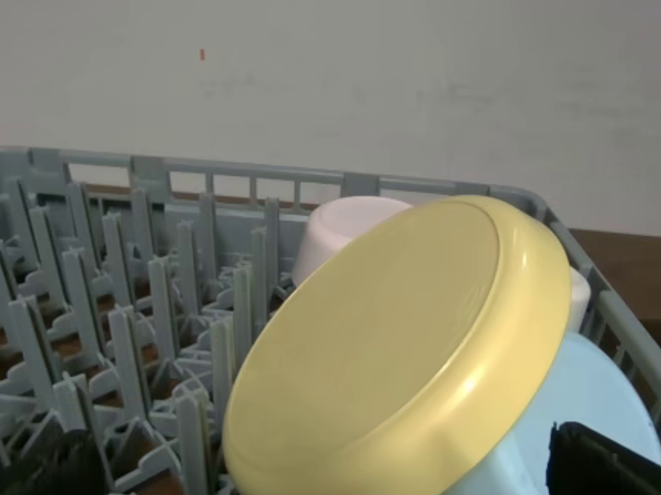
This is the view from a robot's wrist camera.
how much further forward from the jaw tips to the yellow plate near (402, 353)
Roughly 83 mm.
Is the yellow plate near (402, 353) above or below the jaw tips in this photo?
Above.
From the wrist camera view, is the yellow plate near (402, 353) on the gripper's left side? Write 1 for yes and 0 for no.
0
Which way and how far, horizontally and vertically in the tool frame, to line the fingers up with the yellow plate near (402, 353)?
Right 31 mm, down 34 mm.
